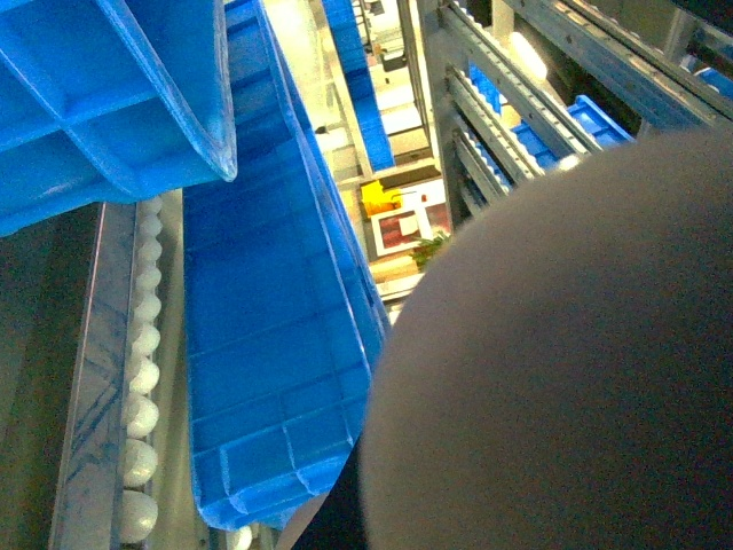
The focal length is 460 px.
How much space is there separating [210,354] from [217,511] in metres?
0.13

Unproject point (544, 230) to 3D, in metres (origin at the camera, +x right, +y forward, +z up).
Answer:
(0.022, 0.061, 0.007)

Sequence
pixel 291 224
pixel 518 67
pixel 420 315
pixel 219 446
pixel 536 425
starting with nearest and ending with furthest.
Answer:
pixel 536 425
pixel 420 315
pixel 219 446
pixel 291 224
pixel 518 67

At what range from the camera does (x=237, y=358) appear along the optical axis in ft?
1.23

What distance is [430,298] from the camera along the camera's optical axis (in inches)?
2.75

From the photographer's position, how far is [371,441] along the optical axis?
7.0 cm

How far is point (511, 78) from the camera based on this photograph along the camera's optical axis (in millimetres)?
735

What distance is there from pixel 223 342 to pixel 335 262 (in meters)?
0.12

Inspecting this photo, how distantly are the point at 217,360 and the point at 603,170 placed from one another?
37.4 cm

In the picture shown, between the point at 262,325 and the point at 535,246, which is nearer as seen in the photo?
the point at 535,246

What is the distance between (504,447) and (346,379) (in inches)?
11.97

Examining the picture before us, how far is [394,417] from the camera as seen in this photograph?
0.07m

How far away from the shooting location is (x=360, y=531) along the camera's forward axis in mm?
75

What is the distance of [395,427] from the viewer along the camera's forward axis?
0.07m

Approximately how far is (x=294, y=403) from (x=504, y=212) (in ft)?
0.97

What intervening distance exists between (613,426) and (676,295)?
0.02 metres

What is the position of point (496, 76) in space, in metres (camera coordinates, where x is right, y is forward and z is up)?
(0.208, 0.808, 0.368)

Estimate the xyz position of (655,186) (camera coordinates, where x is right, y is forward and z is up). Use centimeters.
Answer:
(3.5, 5.8, 1.2)

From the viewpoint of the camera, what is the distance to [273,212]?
1.515 ft

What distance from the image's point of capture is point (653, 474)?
0.04 meters

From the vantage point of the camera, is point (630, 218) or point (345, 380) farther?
point (345, 380)

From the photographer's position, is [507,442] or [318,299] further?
[318,299]

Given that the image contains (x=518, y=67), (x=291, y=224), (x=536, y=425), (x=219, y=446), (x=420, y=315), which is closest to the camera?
(x=536, y=425)
